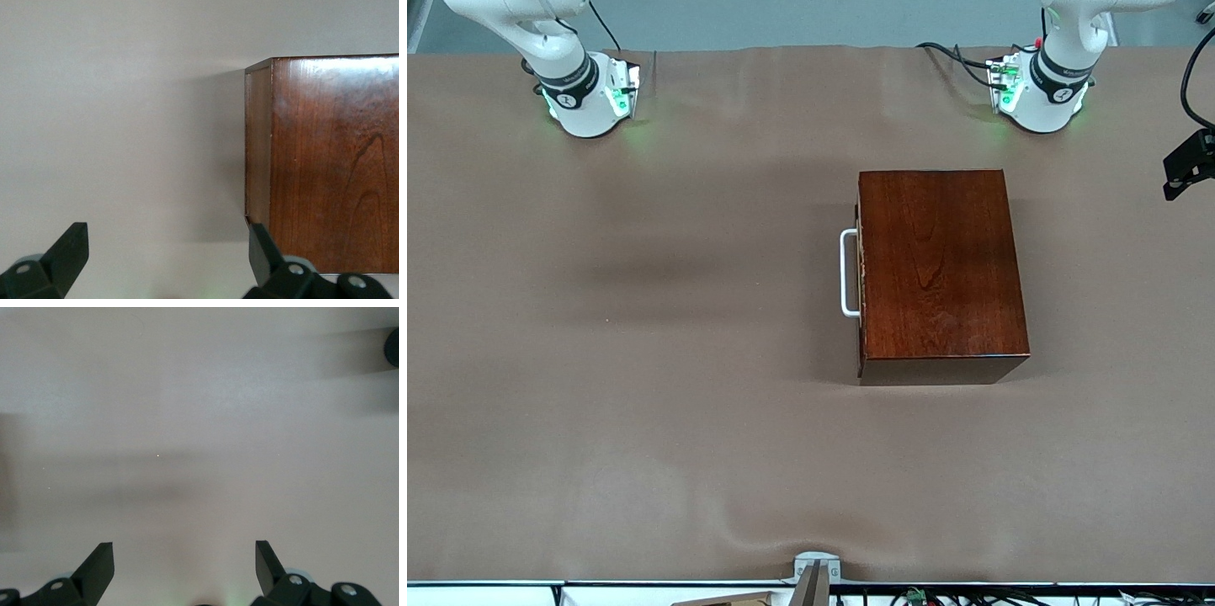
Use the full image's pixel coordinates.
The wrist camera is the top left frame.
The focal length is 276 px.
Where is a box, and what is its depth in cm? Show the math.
Position in the image: (331, 159)
Endpoints: (327, 56), (327, 271)
Apparent size = 271 - 56 = 215 px
True size ~ 33.6 cm
Depth = focal length * true size / apparent size = 276 * 33.6 / 215 = 43.1 cm
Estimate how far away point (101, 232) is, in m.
0.67
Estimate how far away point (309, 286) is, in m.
0.10
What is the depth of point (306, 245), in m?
0.43
